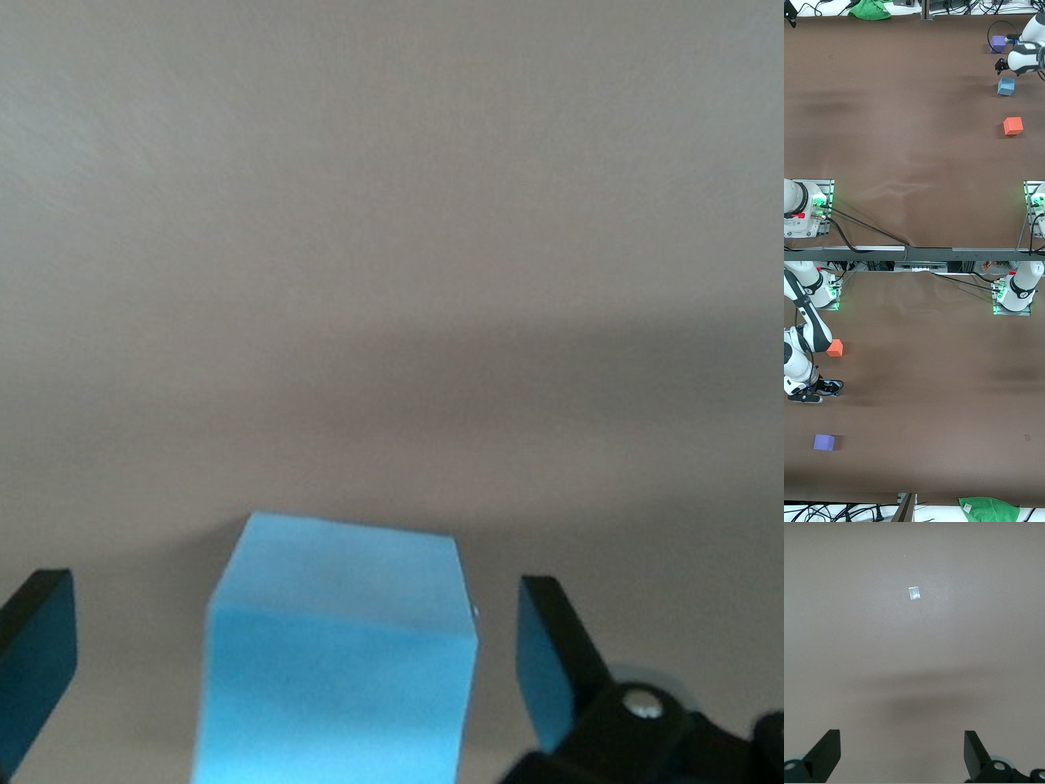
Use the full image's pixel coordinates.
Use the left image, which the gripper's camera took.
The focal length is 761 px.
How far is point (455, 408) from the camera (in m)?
0.21
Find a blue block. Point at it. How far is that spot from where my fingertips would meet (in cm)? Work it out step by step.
Where the fingertips would meet: pixel (304, 592), depth: about 16.4 cm
Blue block: pixel (339, 648), depth: about 15.8 cm
Ahead = object depth - fingertip depth = 15.8 - 16.4 = -0.6 cm
Right of the fingertips: about 0.8 cm
Down from the fingertips: about 0.9 cm
Total distance = sqrt(ahead^2 + right^2 + down^2) = sqrt((-0.6)^2 + 0.8^2 + 0.9^2) = 1.3 cm
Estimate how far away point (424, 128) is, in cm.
20.6
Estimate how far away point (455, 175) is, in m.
0.21
